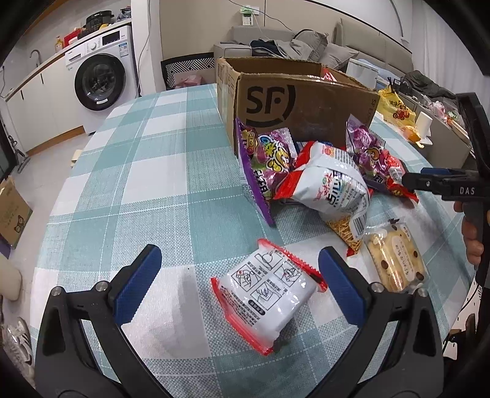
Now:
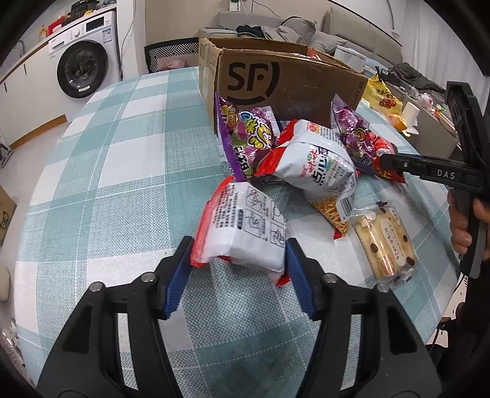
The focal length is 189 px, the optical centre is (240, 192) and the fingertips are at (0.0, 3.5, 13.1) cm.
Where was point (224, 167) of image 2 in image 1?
[245, 188]
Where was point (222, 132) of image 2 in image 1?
[243, 157]
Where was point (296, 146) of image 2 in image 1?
[312, 170]
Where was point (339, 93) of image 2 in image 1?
[353, 112]
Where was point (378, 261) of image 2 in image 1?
[388, 277]
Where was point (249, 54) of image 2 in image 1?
[266, 78]
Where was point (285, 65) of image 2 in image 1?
[301, 88]
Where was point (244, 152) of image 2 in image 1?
[263, 176]
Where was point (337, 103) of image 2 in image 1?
[353, 123]
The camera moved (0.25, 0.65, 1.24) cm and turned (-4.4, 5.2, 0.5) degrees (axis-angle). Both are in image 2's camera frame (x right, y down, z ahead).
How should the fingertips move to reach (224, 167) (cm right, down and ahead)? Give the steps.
Same point in image 1: (245, 188)
Lens distortion: small
With the camera's turn undone = (245, 188) rotated by (4.4, -5.2, -0.5) degrees = (228, 173)
Shift in y = 173 − 167 = 6 px, too small to triangulate
Depth ≈ 22.5 cm
Right of the camera = (x − centre x) × depth / focal length = (224 − 240) × 22.5 / 189 = -1.9 cm
Down from the camera = (y − centre y) × depth / focal length = (167 − 192) × 22.5 / 189 = -3.0 cm
Offset = (right, down, depth) − fingertips = (-1.9, -3.0, 22.5) − (0.0, 3.5, 13.1) = (-1.9, -6.5, 9.4) cm
Would the fingertips close on that exact spot? no
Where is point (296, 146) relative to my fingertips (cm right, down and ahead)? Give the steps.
Same point in image 1: (312, 170)
Lens distortion: small
With the camera's turn undone = (312, 170) rotated by (4.4, -5.2, -0.5) degrees = (293, 155)
Shift in y = 155 − 146 = 9 px, too small to triangulate
Depth ≈ 15.2 cm
Right of the camera ≈ 4.8 cm
Down from the camera ≈ -3.9 cm
Offset = (right, down, depth) − fingertips = (4.8, -3.9, 15.2) − (0.0, 3.5, 13.1) = (4.8, -7.4, 2.1) cm
Would the fingertips close on that exact spot? no
